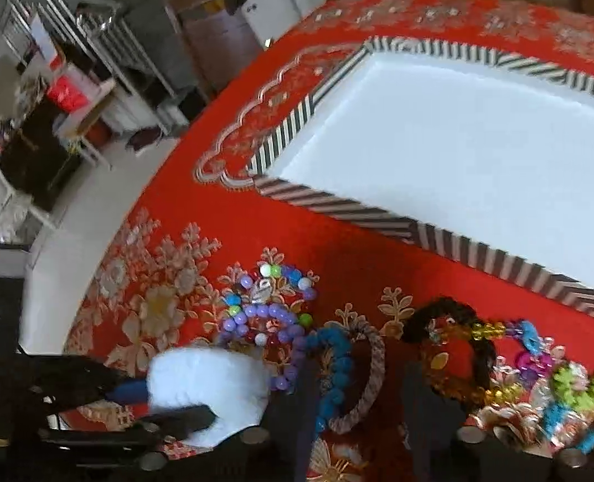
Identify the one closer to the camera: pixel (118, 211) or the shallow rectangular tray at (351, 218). shallow rectangular tray at (351, 218)
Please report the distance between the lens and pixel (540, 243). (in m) 0.18
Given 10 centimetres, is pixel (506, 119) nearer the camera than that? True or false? False
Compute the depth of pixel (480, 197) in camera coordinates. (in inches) 9
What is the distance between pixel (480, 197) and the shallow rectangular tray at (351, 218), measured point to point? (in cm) 9
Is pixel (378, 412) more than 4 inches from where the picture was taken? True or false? True
